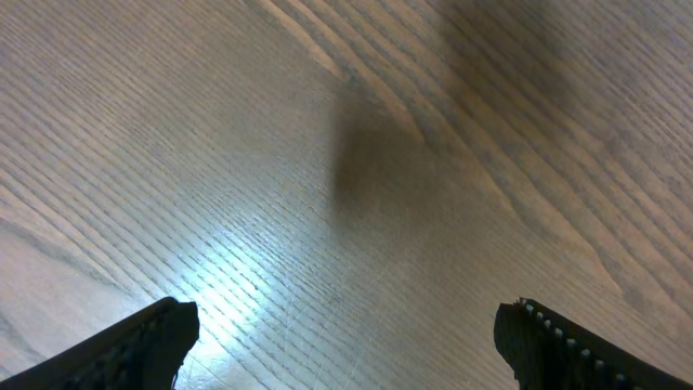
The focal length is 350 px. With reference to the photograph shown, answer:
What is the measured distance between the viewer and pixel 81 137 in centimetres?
20.8

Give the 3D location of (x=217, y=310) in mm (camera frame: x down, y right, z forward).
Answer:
(70, -81, 215)

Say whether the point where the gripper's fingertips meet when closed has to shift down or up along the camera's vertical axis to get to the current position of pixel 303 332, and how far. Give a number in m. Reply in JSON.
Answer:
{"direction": "down", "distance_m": 0.051}

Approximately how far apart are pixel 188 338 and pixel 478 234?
0.564 ft

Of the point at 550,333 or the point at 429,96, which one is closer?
the point at 550,333

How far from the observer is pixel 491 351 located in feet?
0.725

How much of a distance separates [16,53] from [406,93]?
23.1 cm

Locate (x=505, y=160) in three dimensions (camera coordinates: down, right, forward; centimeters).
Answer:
(-2.1, 9.6, 21.6)

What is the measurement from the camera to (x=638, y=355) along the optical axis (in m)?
0.224

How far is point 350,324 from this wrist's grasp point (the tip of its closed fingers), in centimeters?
13.1

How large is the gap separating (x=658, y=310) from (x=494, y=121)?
0.162 meters

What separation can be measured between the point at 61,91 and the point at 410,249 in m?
0.230

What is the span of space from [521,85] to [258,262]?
0.194 metres

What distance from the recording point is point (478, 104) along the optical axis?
214 millimetres

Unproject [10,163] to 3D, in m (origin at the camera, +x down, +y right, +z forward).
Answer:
(-0.019, -0.202, 0.207)

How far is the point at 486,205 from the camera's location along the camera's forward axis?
0.712 ft

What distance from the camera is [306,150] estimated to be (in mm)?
212

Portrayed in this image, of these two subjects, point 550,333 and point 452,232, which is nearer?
point 550,333

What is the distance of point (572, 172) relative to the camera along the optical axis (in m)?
0.218

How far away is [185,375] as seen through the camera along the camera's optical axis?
0.216 meters

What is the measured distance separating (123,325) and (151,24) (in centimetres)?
19.6

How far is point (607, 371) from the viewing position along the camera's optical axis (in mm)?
64

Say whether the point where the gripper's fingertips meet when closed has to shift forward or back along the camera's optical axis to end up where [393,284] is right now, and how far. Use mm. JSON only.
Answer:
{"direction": "forward", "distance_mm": 122}

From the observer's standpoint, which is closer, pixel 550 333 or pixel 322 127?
pixel 550 333

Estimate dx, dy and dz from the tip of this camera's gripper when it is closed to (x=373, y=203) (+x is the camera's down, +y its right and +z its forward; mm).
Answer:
(-29, 16, 120)
